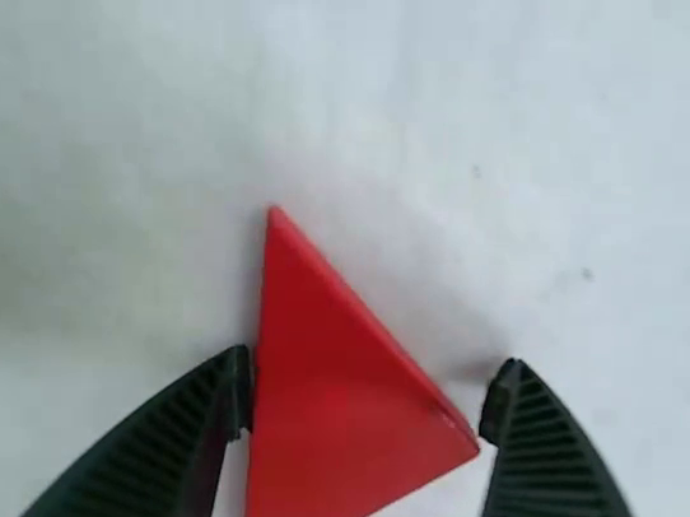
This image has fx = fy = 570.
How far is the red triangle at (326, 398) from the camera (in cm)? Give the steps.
True size ≈ 4.2 cm
Opposite edges: (256, 393), (454, 408)
Size in the image = sqrt((454 - 256)^2 + (408 - 393)^2) = 199 px
Distance from the camera = focal length * true size / size in the image = 570 * 4.2 / 199 = 12.0 cm
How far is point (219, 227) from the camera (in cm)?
10.8
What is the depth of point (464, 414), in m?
0.12
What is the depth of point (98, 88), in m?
0.10
